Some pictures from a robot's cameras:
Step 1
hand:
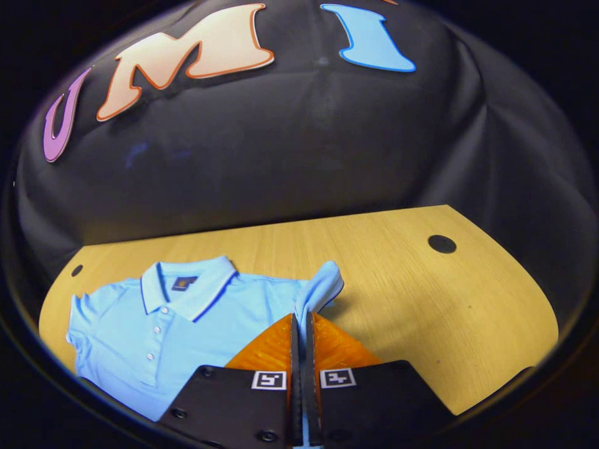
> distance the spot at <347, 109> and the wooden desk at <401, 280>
The Euclidean distance from the spot at <347, 109> to the wooden desk at <401, 280> measures 32.2 centimeters.
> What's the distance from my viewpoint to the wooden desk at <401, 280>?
The camera is separated from the wooden desk at <401, 280> by 23.5 centimeters.
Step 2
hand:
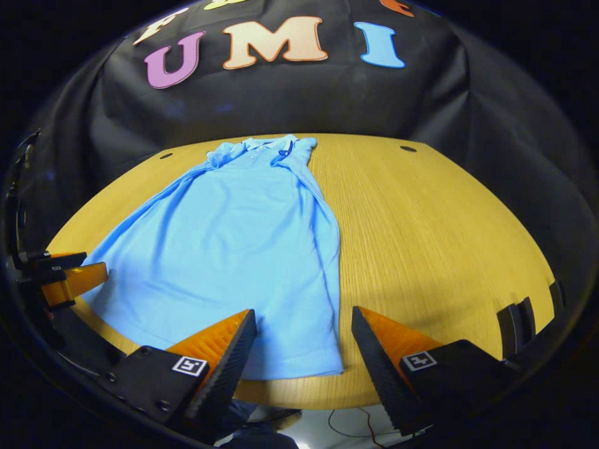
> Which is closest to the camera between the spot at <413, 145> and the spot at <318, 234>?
Depth-wise, of the spot at <413, 145> and the spot at <318, 234>, the nearer is the spot at <318, 234>.
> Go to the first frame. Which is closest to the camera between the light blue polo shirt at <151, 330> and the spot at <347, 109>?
Looking at the light blue polo shirt at <151, 330> and the spot at <347, 109>, the camera sits closer to the light blue polo shirt at <151, 330>.
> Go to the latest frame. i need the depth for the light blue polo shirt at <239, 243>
The light blue polo shirt at <239, 243> is at a depth of 22.8 centimeters.
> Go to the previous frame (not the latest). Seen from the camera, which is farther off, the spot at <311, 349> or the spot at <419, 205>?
Looking at the spot at <311, 349> and the spot at <419, 205>, the one further back is the spot at <419, 205>.
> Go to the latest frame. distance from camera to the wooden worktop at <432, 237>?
Relative to the camera, the wooden worktop at <432, 237> sits at a depth of 22.2 centimeters.
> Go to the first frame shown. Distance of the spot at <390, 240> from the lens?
Along the camera's viewing axis, the spot at <390, 240> is 31.2 centimeters out.
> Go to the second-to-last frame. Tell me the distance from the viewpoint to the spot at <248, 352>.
The spot at <248, 352> is at a depth of 8.1 centimeters.
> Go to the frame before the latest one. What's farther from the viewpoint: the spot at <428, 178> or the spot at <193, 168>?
Comparing the spot at <428, 178> with the spot at <193, 168>, the object at greater depth is the spot at <428, 178>.
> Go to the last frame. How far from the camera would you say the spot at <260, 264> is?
The spot at <260, 264> is at a depth of 20.4 centimeters.
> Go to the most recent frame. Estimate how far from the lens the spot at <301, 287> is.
The distance between the lens and the spot at <301, 287> is 17.6 centimeters.
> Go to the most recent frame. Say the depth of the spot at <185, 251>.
The distance between the camera and the spot at <185, 251> comes out to 21.5 centimeters.
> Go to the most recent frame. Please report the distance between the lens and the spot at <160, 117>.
Seen from the camera, the spot at <160, 117> lies at a depth of 54.0 centimeters.
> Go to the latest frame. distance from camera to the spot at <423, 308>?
Along the camera's viewing axis, the spot at <423, 308> is 14.7 centimeters out.
